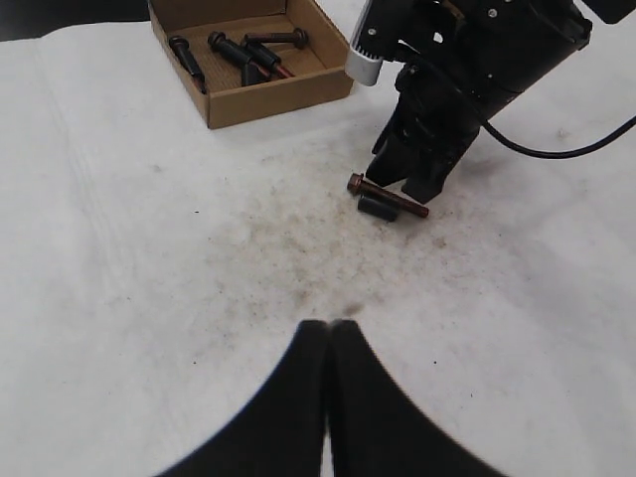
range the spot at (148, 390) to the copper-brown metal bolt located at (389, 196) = 23.2 centimeters
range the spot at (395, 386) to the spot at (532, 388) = 31.5 centimeters
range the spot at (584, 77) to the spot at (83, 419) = 62.7 centimeters
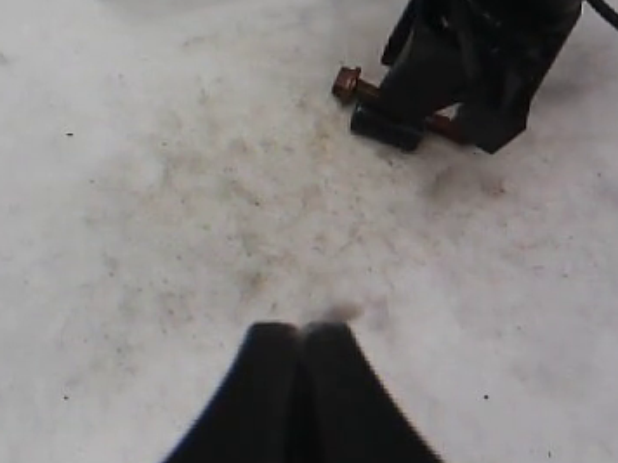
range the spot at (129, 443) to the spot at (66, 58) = 18.6 centimeters
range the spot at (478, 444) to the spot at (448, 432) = 1.2 centimeters
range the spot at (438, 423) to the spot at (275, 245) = 9.9 centimeters
